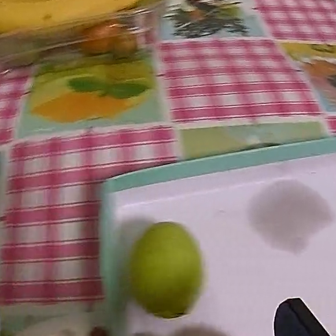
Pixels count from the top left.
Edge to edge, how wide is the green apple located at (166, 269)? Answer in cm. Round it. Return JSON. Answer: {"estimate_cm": 4}
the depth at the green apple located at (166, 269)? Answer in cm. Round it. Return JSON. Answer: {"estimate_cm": 17}
